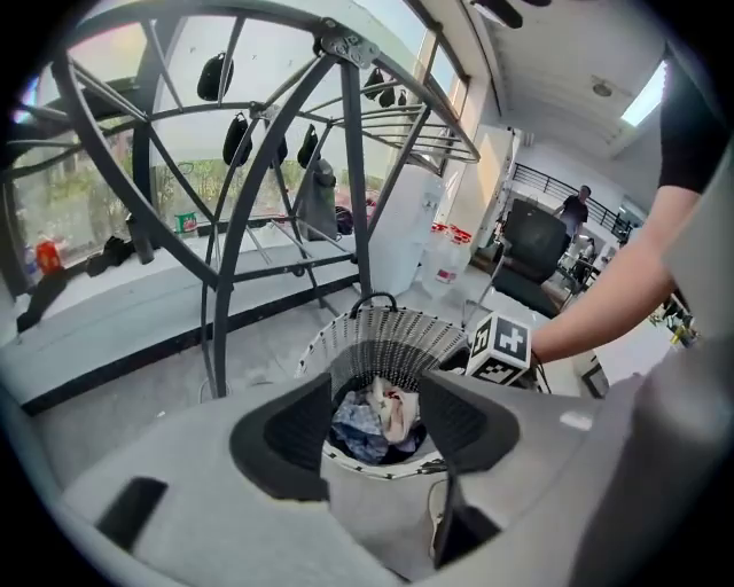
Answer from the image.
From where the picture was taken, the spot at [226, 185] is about 0.38 m away.
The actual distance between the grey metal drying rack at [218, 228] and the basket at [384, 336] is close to 0.60 m.
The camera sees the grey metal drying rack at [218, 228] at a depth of 0.39 m.
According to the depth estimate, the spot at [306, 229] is 0.78 m from the camera.
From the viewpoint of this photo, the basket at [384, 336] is 0.53 m away.
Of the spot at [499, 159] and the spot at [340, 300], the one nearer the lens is the spot at [340, 300].
